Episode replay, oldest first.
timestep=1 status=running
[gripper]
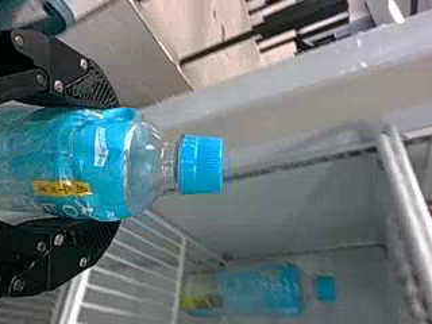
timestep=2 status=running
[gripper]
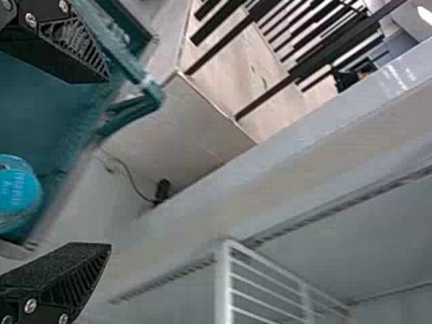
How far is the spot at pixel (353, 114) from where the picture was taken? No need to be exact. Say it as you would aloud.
Nine inches.
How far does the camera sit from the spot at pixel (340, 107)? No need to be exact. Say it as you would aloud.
Nine inches.
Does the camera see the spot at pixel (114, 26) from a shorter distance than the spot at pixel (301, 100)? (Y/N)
Y.
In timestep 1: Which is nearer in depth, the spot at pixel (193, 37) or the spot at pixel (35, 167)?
The spot at pixel (35, 167).
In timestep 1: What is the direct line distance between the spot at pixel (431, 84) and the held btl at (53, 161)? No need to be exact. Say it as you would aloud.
Nine inches.
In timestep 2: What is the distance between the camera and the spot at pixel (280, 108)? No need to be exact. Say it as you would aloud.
Seventy inches.
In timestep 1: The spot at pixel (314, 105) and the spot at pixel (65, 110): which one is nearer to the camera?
The spot at pixel (65, 110).
